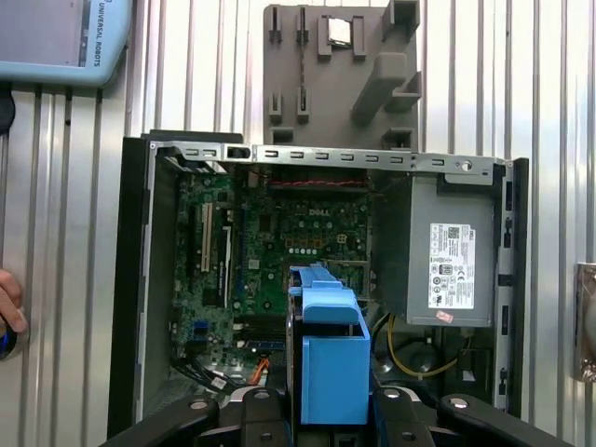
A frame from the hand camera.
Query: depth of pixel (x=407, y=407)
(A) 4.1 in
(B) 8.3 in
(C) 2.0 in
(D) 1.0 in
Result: A
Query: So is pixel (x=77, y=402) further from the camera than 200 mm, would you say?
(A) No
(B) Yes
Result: B
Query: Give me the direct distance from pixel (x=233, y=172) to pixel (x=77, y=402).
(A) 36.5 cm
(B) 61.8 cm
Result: A
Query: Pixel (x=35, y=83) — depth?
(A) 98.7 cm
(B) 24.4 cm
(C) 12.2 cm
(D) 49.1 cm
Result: D
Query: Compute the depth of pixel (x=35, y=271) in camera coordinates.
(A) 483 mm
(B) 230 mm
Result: A
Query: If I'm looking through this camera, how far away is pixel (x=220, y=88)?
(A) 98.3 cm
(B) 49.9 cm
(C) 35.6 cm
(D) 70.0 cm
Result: B
